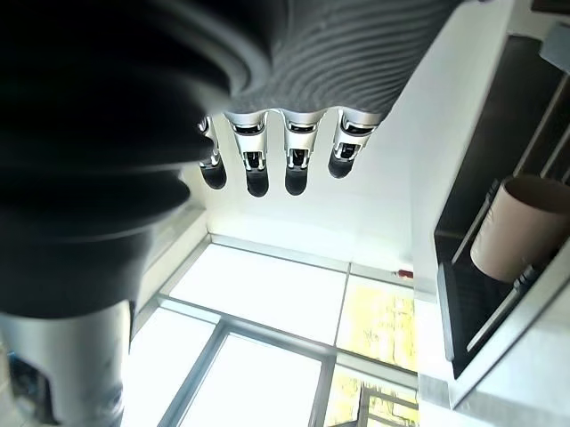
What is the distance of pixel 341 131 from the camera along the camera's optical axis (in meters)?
0.141

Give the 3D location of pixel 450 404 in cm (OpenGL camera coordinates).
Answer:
(26.1, -26.0, -41.1)

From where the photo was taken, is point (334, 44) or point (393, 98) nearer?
point (334, 44)

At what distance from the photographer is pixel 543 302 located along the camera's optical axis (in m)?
0.260

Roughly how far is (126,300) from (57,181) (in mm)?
29

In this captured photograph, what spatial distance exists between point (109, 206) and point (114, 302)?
0.076 ft

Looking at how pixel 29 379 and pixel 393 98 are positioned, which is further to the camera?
pixel 393 98

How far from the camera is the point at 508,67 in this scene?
17.75 inches

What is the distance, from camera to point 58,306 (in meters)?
0.055

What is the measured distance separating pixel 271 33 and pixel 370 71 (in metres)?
0.032

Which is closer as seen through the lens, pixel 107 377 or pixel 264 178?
pixel 107 377

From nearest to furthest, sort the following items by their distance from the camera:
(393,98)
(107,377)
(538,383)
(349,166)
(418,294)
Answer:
1. (107,377)
2. (393,98)
3. (349,166)
4. (538,383)
5. (418,294)

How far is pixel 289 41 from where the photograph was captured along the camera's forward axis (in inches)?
2.50

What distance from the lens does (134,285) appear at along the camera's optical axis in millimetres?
66

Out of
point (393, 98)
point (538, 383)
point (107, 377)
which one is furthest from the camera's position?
point (538, 383)

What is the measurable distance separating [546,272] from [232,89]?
0.341 m

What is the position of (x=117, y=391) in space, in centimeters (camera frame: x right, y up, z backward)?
(-3.8, -4.0, -6.8)

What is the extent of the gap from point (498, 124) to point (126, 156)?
0.647 m

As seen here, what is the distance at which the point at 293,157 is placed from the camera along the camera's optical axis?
16.1 centimetres

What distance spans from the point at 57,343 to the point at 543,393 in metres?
0.355

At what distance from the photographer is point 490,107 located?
493mm

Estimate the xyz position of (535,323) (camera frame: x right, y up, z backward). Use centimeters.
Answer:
(25.1, -9.1, -26.5)

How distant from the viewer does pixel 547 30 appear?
32.7cm
